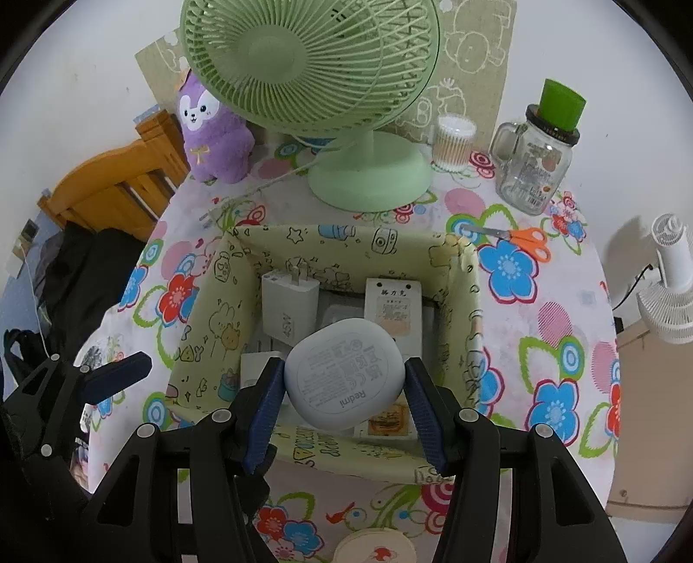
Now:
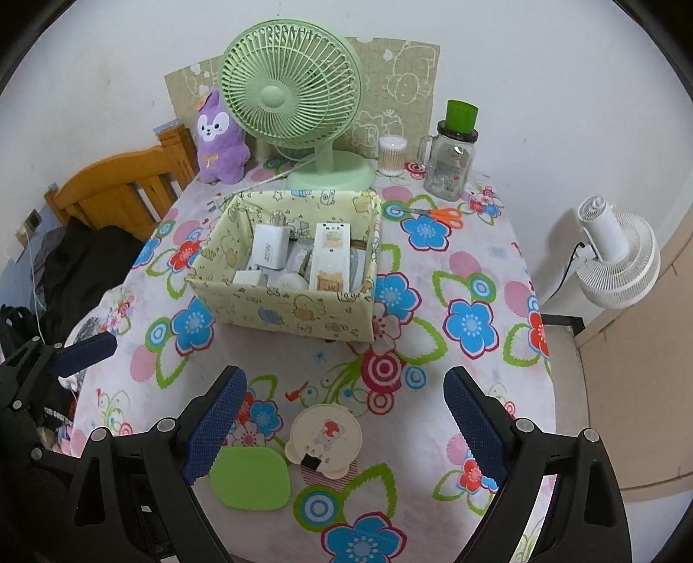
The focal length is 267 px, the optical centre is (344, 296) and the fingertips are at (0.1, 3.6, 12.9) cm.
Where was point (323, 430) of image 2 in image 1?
[372, 555]
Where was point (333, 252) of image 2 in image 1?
[397, 342]
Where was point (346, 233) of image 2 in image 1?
[415, 300]
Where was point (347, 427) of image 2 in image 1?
[400, 552]
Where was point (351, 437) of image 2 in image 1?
[403, 559]
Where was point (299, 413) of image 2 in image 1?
[345, 538]
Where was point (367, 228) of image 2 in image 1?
[445, 289]
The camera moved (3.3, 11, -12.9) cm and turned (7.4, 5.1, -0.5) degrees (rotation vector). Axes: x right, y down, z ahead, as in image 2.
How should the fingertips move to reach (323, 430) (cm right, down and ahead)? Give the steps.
Match in image 1: (372, 555)
Lens distortion: too large to triangulate
Estimated depth ≈ 25.0 cm
Right of the camera ≈ -2.2 cm
Down from the camera ≈ 13.8 cm
From the fingertips = (right, down, depth) - fingertips = (-2.2, 13.8, 25.0) - (0.1, 3.6, 12.9) = (-2.3, 10.2, 12.1) cm
Would the fingertips close on that exact spot? no
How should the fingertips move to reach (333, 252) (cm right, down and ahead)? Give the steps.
Match in image 1: (397, 342)
Lens distortion: small
Corrected for the turn = (397, 342) rotated by (-7.4, -5.1, 0.5) degrees = (373, 378)
Disparity in y = 378 - 252 = 126 px
Pixels from centre = 378 - 296 = 82 px
Depth = (focal length · move down - pixels from centre · move ahead) / disparity = (267 · 11 - 82 · (-12.9)) / 126 = (2937 - (-1057.8)) / 126 = 3994.8 / 126 = 31.7 cm
Right of the camera = (x - centre x) · depth / focal length = (333 - 344) · 31.7 / 267 = -1.3 cm
Down from the camera = (y - centre y) · depth / focal length = (252 - 296) · 31.7 / 267 = -5.2 cm
From the fingertips = (right, down, depth) - fingertips = (-1.3, -5.2, 31.7) - (0.1, 3.6, 12.9) = (-1.4, -8.8, 18.8) cm
Would the fingertips close on that exact spot? no
